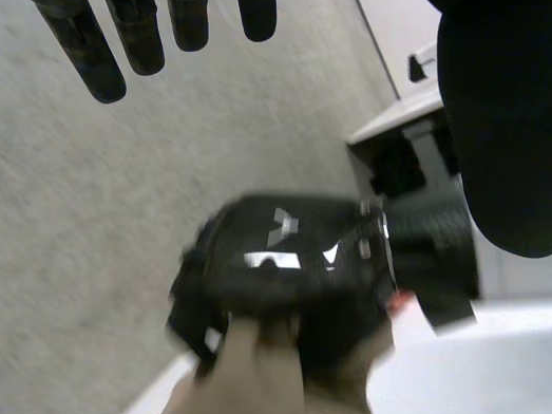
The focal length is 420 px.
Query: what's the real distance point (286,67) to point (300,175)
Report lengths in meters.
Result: Close to 0.430 meters.
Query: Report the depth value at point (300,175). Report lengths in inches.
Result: Estimated at 53.1 inches.
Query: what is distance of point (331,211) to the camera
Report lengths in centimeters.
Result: Around 22.2 centimeters.
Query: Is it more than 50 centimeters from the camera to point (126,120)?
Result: yes
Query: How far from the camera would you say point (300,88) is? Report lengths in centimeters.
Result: It's 152.7 centimeters away.
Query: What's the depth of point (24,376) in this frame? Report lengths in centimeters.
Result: Close to 57.1 centimeters.
